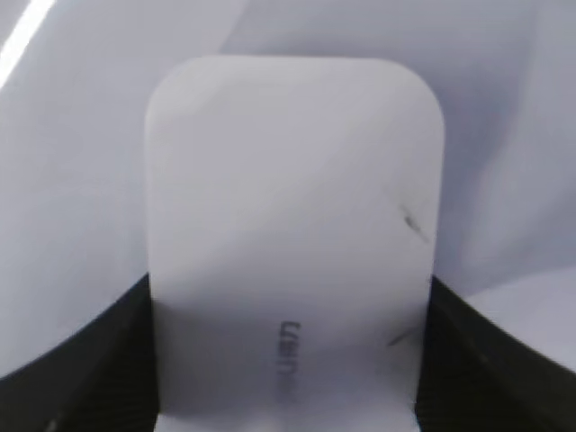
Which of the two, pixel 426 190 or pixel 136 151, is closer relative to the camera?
pixel 426 190

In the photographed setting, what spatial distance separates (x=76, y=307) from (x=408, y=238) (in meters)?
0.10

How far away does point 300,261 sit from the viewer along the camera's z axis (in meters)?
0.09

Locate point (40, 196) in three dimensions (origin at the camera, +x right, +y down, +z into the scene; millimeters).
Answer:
(-73, -1, 130)

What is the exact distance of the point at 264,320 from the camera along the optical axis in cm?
9.7

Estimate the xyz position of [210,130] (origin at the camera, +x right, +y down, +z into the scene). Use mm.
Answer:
(-16, -14, 89)

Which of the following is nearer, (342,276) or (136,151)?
(342,276)

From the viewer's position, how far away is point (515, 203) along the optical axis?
0.12 metres

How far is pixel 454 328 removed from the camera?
86 mm

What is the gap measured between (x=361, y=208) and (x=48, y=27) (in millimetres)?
94

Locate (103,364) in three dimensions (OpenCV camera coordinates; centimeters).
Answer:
(-3.1, 2.7, 7.4)

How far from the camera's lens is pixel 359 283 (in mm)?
95

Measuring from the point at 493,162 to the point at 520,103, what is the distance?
0.050ft

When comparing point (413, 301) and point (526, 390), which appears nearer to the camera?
point (526, 390)

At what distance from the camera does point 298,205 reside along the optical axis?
91mm

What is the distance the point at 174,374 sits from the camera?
100 mm

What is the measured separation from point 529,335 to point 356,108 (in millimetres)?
90

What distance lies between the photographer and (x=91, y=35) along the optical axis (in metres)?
0.12

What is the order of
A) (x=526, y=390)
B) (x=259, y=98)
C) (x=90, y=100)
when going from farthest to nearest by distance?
1. (x=90, y=100)
2. (x=259, y=98)
3. (x=526, y=390)

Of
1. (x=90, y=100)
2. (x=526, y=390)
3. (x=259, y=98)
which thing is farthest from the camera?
(x=90, y=100)

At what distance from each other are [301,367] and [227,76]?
0.212 ft

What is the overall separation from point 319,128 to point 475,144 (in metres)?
0.05

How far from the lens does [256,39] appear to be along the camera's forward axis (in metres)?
0.11
